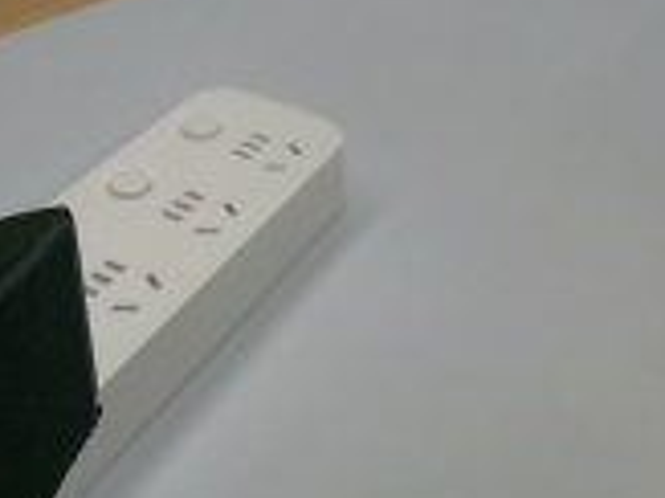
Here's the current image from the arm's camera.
Question: Compute the depth of the power strip at column 206, row 214 in camera coordinates. I need it in metres.
Answer: 0.303 m

Question: Depth check: which is nearer the camera, the spot at column 193, row 14 or the spot at column 254, row 442?
Answer: the spot at column 254, row 442

Question: in the picture how much farther away the spot at column 352, row 10 is than the spot at column 214, row 487
I need it in metres.
Answer: 0.238 m

